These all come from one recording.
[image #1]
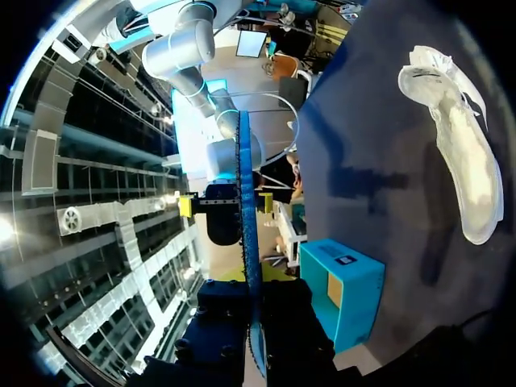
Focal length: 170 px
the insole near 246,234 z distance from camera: 7.9 cm
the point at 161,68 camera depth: 28.2 cm
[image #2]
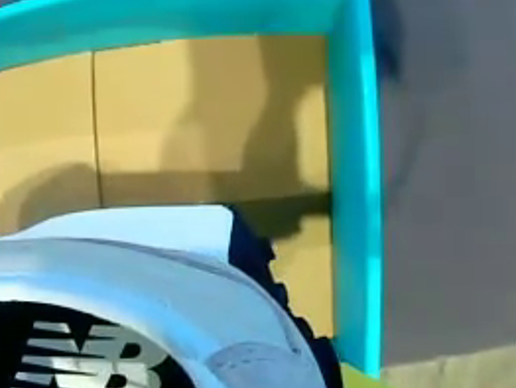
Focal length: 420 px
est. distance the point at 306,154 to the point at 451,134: 13.8 cm
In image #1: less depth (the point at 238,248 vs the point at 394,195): the point at 394,195
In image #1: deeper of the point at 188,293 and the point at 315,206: the point at 188,293
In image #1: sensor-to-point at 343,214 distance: 55.2 cm
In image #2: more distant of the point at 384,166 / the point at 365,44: the point at 384,166
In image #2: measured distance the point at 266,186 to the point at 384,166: 10.7 cm
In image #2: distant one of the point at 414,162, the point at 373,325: the point at 414,162
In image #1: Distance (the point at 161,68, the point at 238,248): 250.9 cm
